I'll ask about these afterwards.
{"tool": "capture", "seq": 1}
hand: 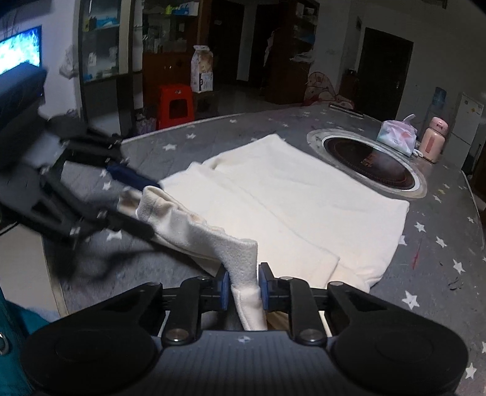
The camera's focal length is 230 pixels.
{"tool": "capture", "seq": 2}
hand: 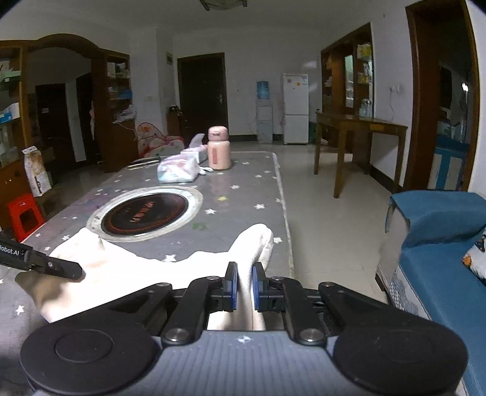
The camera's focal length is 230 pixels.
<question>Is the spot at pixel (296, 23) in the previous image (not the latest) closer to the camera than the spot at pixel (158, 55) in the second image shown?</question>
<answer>Yes</answer>
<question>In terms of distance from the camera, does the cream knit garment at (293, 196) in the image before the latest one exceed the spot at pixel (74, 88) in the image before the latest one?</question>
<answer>No</answer>
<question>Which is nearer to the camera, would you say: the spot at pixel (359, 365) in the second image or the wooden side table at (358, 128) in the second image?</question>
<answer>The spot at pixel (359, 365) in the second image</answer>
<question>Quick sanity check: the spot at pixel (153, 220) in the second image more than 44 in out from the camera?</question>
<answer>No</answer>
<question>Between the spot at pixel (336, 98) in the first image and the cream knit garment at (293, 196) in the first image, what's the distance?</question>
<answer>About 153.9 in</answer>
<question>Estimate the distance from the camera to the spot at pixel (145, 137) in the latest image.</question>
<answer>About 155.5 in</answer>
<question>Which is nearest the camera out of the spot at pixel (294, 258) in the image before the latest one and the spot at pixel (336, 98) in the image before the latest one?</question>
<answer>The spot at pixel (294, 258) in the image before the latest one</answer>
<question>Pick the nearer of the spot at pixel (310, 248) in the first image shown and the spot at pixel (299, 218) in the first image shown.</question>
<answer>The spot at pixel (310, 248) in the first image shown</answer>
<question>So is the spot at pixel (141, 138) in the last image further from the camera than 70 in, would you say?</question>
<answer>Yes</answer>
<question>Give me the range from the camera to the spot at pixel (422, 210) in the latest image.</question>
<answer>About 30.1 in</answer>
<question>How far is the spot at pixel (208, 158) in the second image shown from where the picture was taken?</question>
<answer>About 32.6 in</answer>
